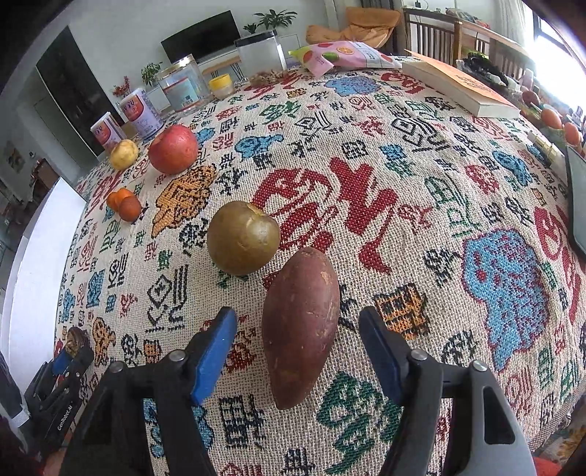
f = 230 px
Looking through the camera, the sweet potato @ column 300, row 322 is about 100 mm away.
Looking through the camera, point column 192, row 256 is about 176 mm away.
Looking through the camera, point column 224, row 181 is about 204 mm away.
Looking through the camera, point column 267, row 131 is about 245 mm away.
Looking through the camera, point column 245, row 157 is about 228 mm away.
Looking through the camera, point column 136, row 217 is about 222 mm away.
